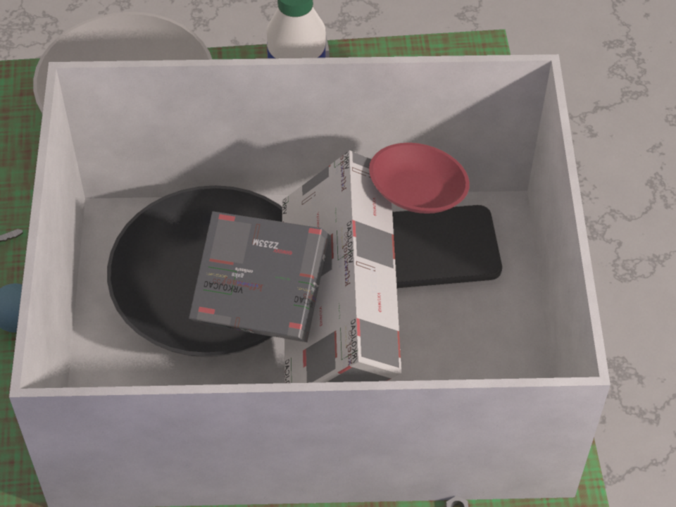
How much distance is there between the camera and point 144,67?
1.136m

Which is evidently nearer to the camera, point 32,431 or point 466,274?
point 32,431

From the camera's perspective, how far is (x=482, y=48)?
1.381 metres

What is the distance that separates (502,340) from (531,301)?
46 mm

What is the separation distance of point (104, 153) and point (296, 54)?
0.183 metres

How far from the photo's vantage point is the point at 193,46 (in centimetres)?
132.6

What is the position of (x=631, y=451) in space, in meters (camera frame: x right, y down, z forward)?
(0.440, 0.297, 2.183)

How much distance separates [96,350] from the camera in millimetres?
1180

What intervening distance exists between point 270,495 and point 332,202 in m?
0.227

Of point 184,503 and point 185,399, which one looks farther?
point 184,503

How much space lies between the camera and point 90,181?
125.0 centimetres

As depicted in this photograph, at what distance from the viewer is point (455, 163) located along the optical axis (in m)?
1.136

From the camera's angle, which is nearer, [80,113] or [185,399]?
[185,399]

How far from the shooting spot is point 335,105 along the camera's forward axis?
1178mm

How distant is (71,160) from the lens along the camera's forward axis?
47.21 inches

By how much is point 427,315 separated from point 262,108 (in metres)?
0.217

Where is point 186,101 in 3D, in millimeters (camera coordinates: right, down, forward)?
(-121, -122, 1170)
